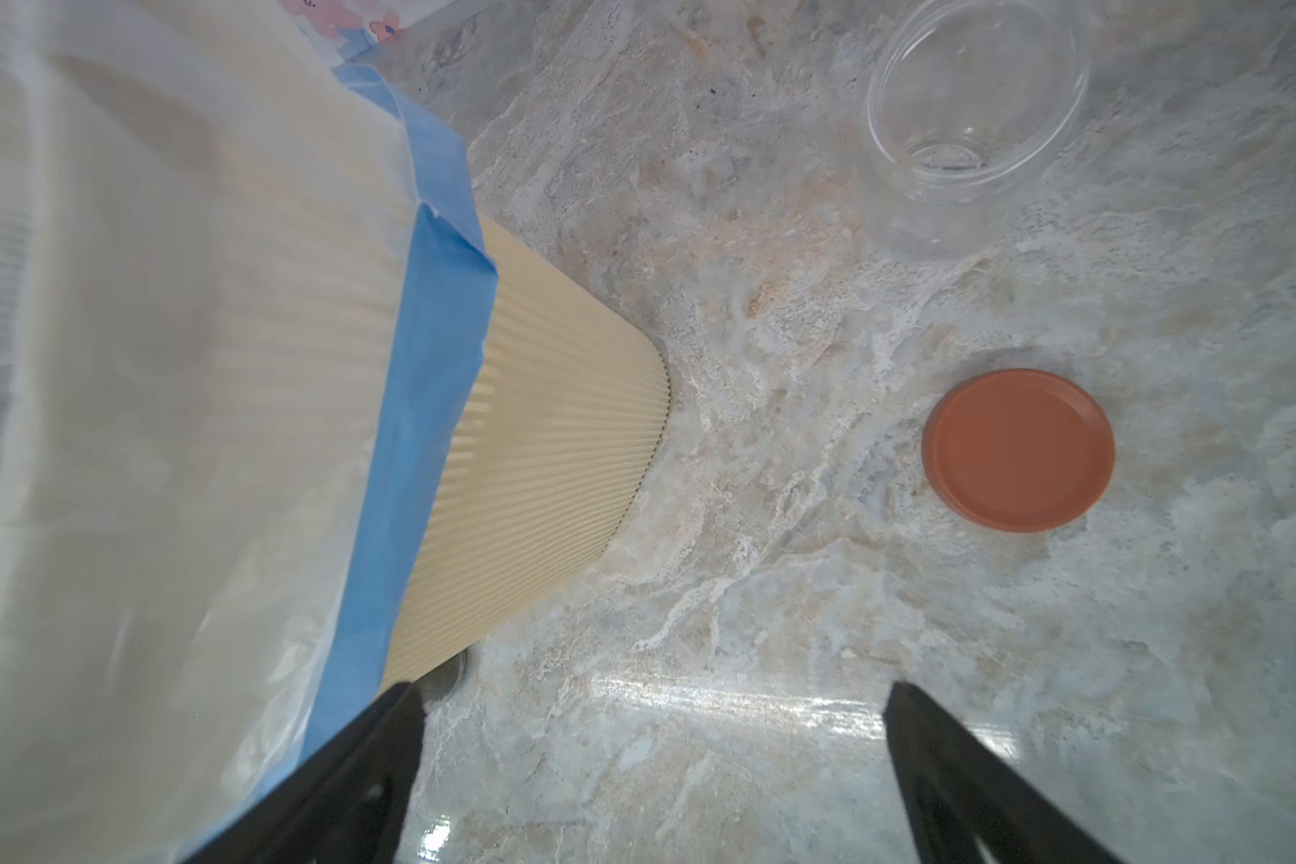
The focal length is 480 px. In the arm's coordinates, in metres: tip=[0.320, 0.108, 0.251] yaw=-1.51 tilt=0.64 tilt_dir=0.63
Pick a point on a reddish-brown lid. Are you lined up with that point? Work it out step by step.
Reddish-brown lid: pixel (1019, 433)
Going straight down, the gripper lands at: (801, 541)
Offset right in the image ≈ 0.117 m
Offset up in the image ≈ 0.062 m
Image right, in the arm's axes = (cos(yaw), sin(yaw)) = (cos(-1.51), sin(-1.51)) = (0.061, -0.998)
Image up, in the arm's axes = (-sin(yaw), cos(yaw)) = (0.998, 0.061)
Move = offset right × image right + offset up × image up = 0.117 × (0.061, -0.998) + 0.062 × (0.998, 0.061) = (0.069, -0.113) m
New position = tip + move = (0.320, 0.108) + (0.069, -0.113) = (0.389, -0.005) m
Length of the move = √(0.069² + (-0.113)²) = 0.132 m
Lined up (within 0.02 m)? 0.132 ≥ 0.02, so no
